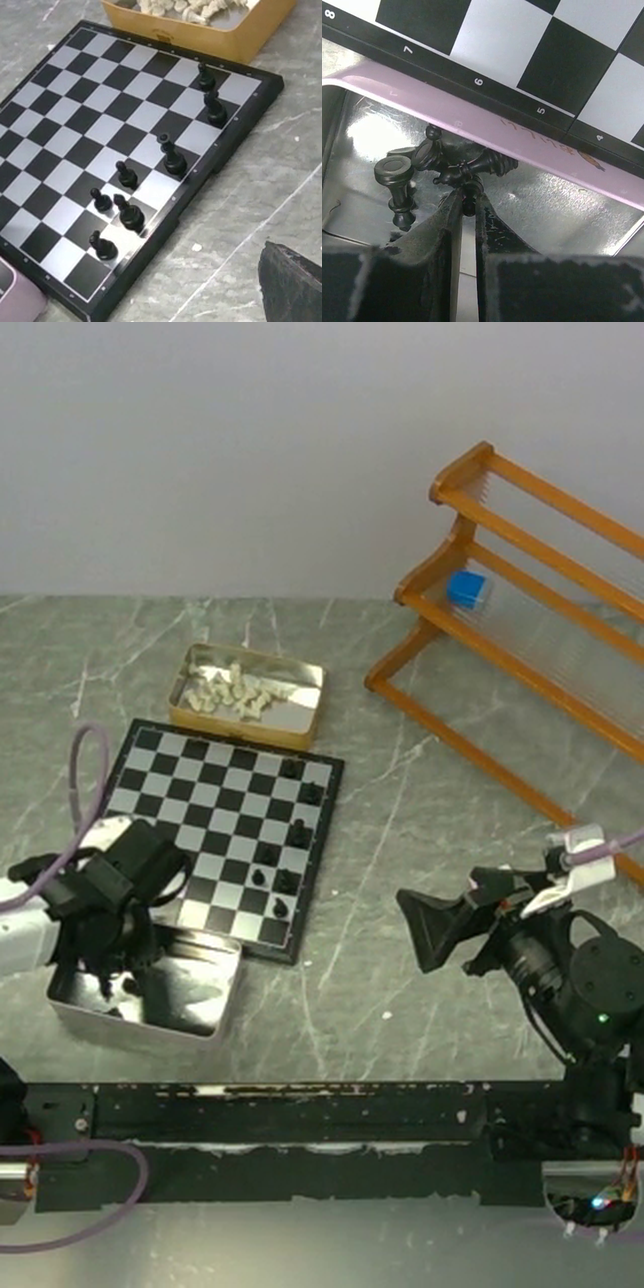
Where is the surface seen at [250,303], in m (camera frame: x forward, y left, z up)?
(0.365, -0.066, -0.105)

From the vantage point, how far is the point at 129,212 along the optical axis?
0.418 m

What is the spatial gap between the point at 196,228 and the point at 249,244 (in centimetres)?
4.7

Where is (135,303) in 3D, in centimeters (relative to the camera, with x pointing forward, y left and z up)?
(39.3, 2.1, -11.4)

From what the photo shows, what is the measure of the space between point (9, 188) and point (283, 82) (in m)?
0.284

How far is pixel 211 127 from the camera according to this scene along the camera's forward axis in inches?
17.97

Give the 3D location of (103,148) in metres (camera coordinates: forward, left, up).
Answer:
(0.482, 0.056, 0.012)

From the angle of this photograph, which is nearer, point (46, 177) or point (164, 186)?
point (164, 186)

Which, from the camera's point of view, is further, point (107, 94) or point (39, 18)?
point (39, 18)

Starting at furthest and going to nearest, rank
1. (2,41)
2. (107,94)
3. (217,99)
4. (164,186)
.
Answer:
(2,41) → (107,94) → (217,99) → (164,186)

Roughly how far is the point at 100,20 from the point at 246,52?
22.5 centimetres

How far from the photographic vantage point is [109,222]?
0.427 meters

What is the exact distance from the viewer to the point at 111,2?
60.2cm

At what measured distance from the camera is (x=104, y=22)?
63.6cm

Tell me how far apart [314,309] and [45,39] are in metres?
0.614

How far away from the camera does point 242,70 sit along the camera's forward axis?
0.488 meters

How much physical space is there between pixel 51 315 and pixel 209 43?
0.983ft

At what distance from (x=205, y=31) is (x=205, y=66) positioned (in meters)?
0.034

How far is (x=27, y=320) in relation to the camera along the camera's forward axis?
0.401 metres

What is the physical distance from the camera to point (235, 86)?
0.478 metres

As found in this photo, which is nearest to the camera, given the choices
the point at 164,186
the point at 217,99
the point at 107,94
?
the point at 164,186

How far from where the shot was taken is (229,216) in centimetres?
41.5

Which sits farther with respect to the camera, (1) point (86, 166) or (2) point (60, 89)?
(2) point (60, 89)
